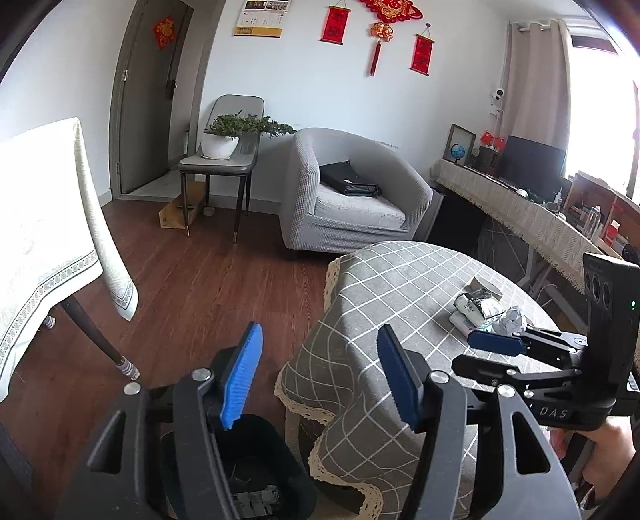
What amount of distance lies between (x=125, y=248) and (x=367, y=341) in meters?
1.412

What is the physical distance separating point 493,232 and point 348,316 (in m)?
1.792

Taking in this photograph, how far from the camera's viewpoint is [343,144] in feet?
4.637

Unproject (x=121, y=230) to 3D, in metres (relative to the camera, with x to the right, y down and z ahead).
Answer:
(-1.271, -0.222, 1.197)

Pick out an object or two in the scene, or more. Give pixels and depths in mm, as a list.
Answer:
- black trash bin (255, 472): 416 mm

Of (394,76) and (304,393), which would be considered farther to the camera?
(394,76)

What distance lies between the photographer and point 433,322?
283 millimetres

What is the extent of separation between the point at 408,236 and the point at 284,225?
25.71 inches

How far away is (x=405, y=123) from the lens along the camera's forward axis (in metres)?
1.429

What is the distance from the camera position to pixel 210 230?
139.2cm

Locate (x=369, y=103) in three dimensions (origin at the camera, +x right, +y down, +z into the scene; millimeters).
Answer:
(339, -1073, 1354)

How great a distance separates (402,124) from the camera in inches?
56.54

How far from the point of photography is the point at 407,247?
0.448 metres

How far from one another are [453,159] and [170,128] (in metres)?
2.764

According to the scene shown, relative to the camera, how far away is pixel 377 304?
0.292m

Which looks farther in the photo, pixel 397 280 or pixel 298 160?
pixel 298 160

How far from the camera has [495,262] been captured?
1443mm

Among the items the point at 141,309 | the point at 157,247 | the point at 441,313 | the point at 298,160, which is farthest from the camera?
the point at 157,247
